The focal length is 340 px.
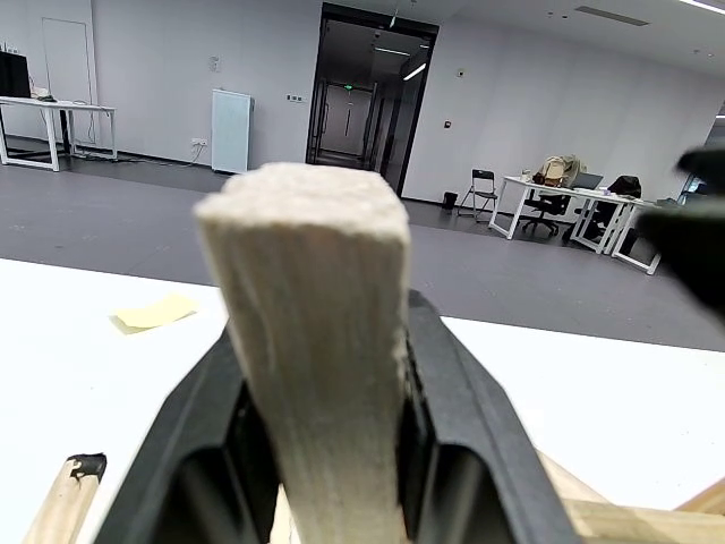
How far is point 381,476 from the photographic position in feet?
0.214

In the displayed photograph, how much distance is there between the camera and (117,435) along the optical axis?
247 mm

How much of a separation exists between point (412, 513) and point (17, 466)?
11.00 inches

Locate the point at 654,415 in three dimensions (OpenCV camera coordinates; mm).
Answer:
(330, 146, 380)

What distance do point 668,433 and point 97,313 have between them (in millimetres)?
621

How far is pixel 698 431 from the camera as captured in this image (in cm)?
36.7

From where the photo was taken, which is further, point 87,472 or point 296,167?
point 87,472

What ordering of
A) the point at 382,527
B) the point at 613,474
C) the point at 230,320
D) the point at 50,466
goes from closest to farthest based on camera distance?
the point at 230,320 → the point at 382,527 → the point at 50,466 → the point at 613,474

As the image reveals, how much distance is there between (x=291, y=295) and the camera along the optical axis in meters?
0.050

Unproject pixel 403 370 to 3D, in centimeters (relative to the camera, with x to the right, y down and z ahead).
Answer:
(0.8, 1.4, 5.7)

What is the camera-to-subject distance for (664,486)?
0.290 meters

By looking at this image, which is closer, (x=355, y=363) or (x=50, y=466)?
(x=355, y=363)

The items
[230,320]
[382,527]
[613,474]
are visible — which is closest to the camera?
[230,320]

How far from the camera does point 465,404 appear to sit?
0.180 feet

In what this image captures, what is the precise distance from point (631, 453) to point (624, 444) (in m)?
0.010

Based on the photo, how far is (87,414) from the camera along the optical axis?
10.19 inches

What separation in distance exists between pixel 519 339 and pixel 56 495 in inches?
19.60

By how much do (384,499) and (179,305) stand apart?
409 mm

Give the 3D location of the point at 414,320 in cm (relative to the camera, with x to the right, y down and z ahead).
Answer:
(1.1, 0.7, 6.9)

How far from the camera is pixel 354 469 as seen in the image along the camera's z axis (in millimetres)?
64

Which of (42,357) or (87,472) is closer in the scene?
(87,472)

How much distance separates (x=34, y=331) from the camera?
331 millimetres
